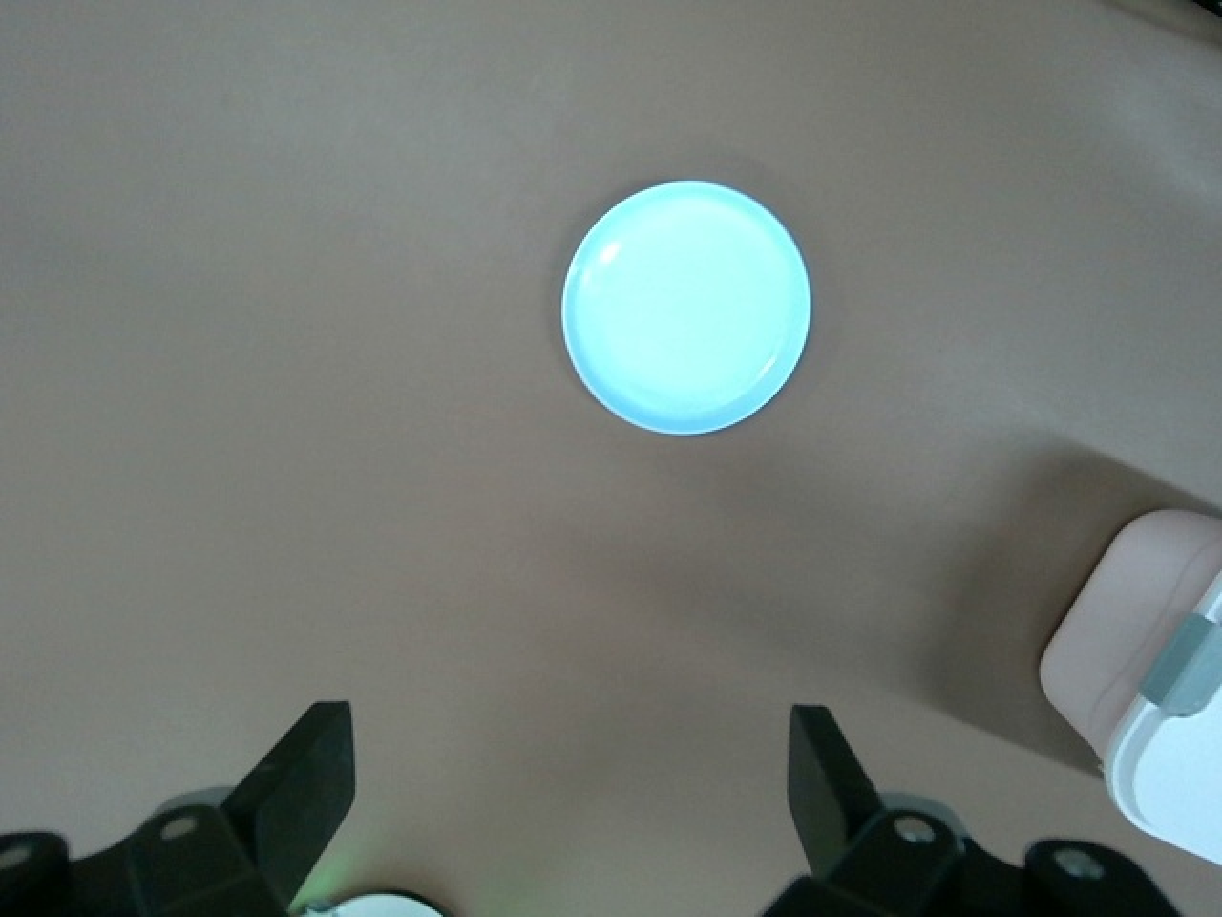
Planning a pinch grasp on the blue plate at pixel <688, 304>: how wide is it in millimetres?
187
What's the camera's distance to the white lidded box at pixel <1146, 690> in millimetres?
488
What's the z-distance of the blue plate at pixel <688, 304> from the camera in millimetres?
564
